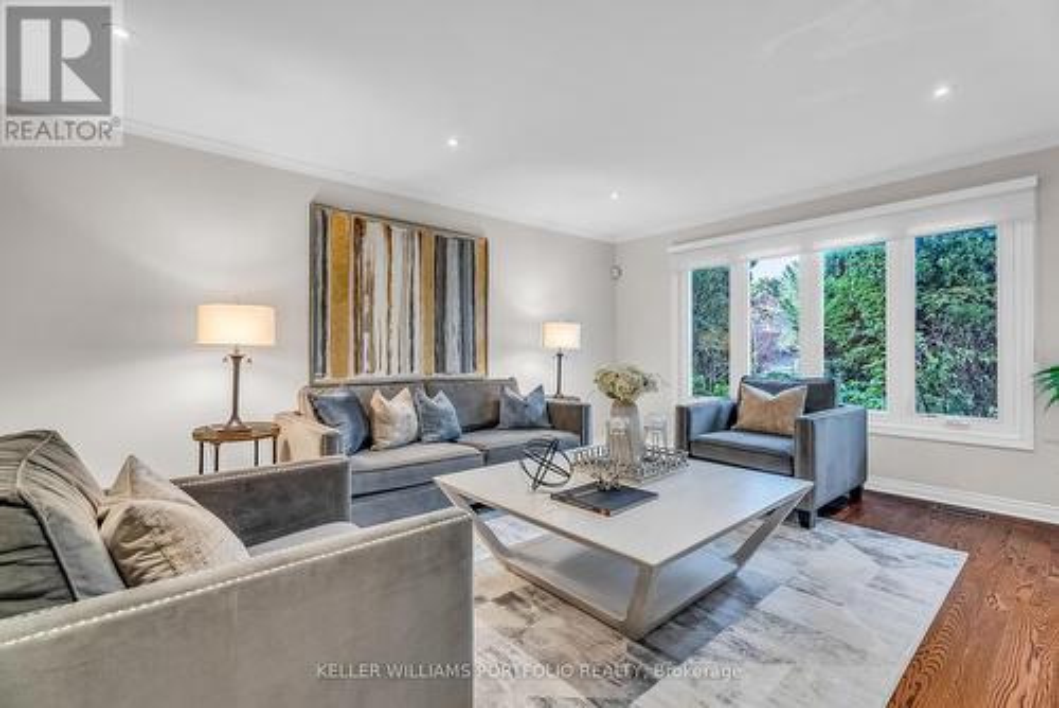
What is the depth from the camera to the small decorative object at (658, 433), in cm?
258.6
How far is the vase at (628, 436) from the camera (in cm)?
235.2
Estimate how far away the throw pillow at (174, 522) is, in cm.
95.0
